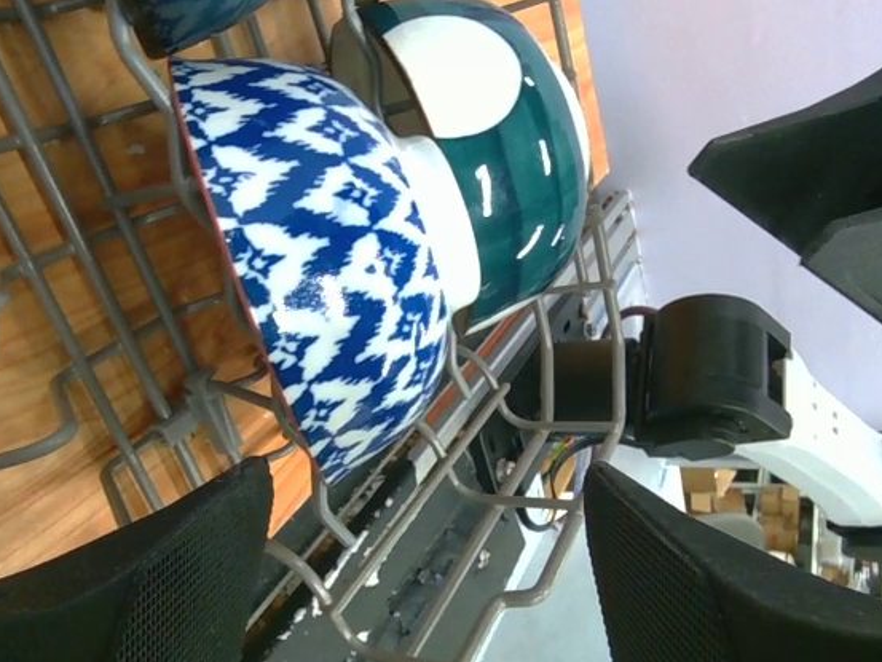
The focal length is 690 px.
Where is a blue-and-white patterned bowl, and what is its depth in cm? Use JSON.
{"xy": [308, 197], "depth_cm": 13.8}
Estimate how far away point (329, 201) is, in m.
0.140
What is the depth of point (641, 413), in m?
0.391
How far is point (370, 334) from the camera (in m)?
0.148
